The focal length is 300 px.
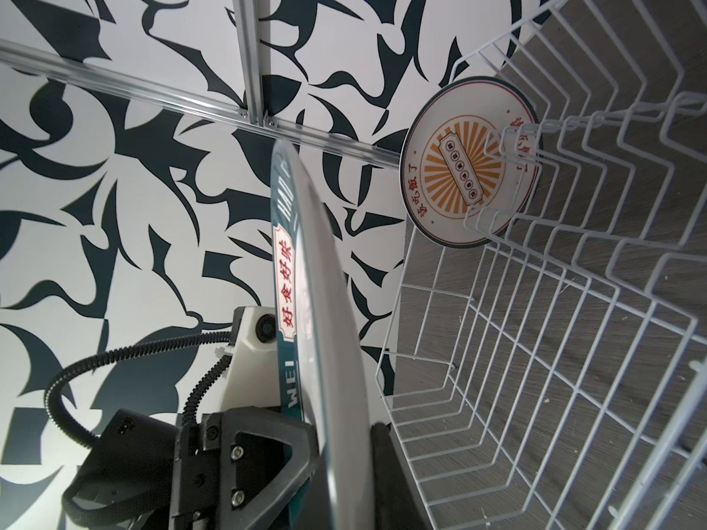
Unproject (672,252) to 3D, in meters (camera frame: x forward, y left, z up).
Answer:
(0.222, -0.246, 0.009)

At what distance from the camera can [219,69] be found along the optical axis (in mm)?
617

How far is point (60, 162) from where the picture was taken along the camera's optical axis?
0.637 meters

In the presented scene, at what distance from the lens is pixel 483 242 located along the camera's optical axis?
36.2cm

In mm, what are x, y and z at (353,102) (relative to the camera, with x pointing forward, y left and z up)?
(672, 0, 340)

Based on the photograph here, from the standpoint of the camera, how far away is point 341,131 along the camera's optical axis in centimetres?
76.9

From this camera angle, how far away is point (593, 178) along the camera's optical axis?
0.291 meters

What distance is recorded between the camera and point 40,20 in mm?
551

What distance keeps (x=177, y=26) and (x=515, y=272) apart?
0.672 m

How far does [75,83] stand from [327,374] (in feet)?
2.975

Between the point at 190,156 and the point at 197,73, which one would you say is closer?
the point at 197,73

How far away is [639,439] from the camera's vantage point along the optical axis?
0.225m

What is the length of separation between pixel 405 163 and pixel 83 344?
0.721 m

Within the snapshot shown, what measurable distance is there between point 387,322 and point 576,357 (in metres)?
0.509

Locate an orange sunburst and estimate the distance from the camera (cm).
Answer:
(466, 160), 33.5 cm

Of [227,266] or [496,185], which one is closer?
[496,185]

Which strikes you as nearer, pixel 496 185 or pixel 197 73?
pixel 496 185

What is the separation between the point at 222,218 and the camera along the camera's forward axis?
703 millimetres
